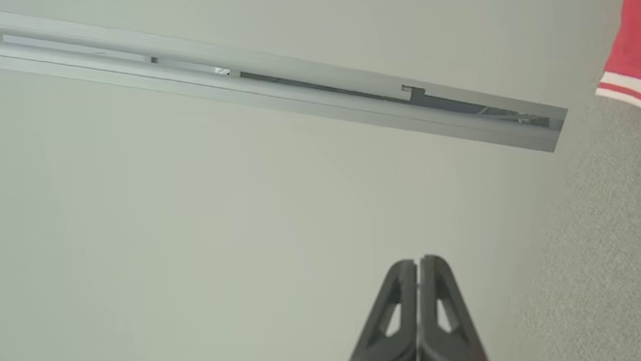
What is the depth value of point x=335, y=24?
[1] 32.4 centimetres
[2] 14.8 centimetres
[3] 70.8 centimetres
Answer: 3
Guess how far point x=587, y=17 is from the lens.
[1] 61.0 centimetres
[2] 41.5 centimetres
[3] 28.2 centimetres
Answer: 1
Distance, point x=187, y=61 to point x=637, y=121?
[1] 65.8 centimetres
[2] 22.1 centimetres
[3] 31.8 centimetres
[4] 45.7 centimetres
Answer: 1
what depth is point x=161, y=108 at
[1] 38.0 centimetres
[2] 370.9 centimetres
[3] 81.2 centimetres
[4] 173.5 centimetres
Answer: 3
Compared with point x=11, y=233, is point x=637, y=121 farther from the camera?
[1] Yes
[2] No
Answer: 2
Camera-to-point x=187, y=61 range?
[1] 19.5 centimetres
[2] 39.0 centimetres
[3] 155.7 centimetres
[4] 77.9 centimetres
Answer: 4
